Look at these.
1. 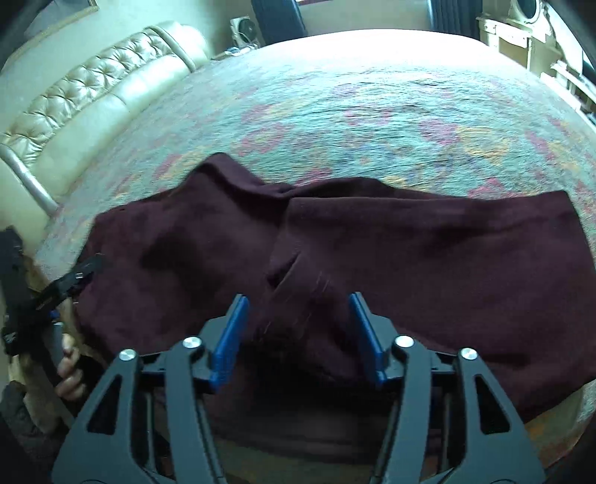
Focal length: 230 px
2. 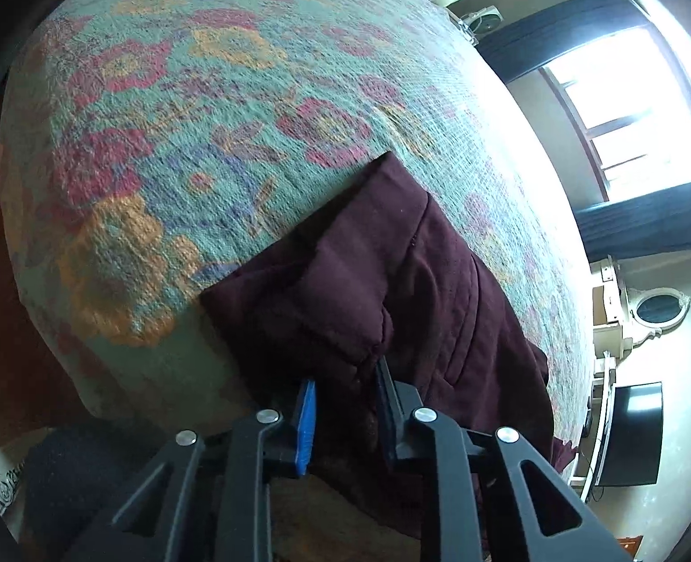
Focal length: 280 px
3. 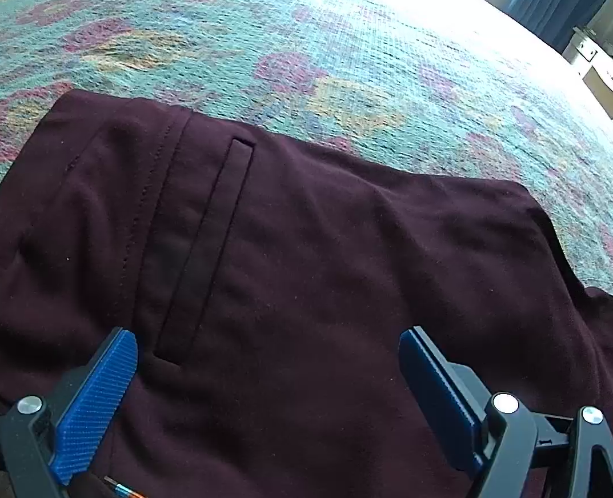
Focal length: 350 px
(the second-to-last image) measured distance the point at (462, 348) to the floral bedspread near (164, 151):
19.5 cm
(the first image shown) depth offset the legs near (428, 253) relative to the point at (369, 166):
-7.4 cm
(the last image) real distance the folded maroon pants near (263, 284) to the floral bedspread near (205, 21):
24.5 cm
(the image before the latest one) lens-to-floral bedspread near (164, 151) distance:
9.9 cm
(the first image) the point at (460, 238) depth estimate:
12.0 cm
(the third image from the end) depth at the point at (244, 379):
11.5 cm
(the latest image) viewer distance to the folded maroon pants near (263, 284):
13.0 cm
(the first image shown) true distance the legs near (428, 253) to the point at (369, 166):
10.8 cm
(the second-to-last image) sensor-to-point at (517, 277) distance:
28.7 cm
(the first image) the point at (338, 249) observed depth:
14.5 cm
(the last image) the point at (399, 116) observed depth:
23.1 cm
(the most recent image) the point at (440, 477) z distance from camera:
11.1 cm
